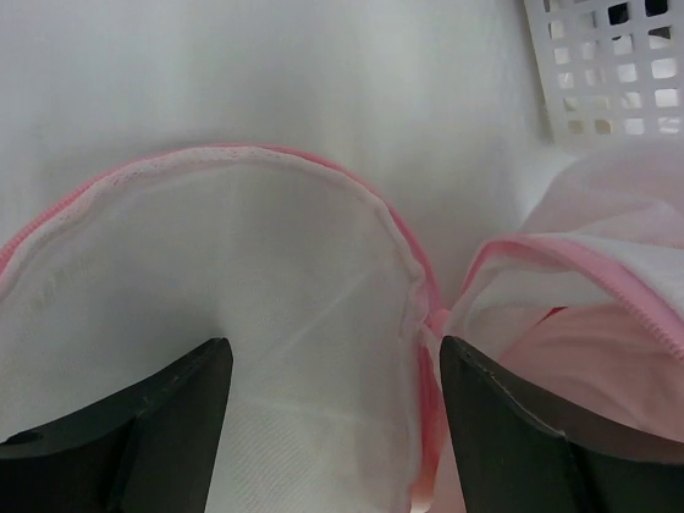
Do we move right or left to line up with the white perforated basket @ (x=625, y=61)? right
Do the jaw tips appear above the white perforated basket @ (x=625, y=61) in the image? no
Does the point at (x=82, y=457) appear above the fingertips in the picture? no
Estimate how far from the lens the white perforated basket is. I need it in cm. 17.4
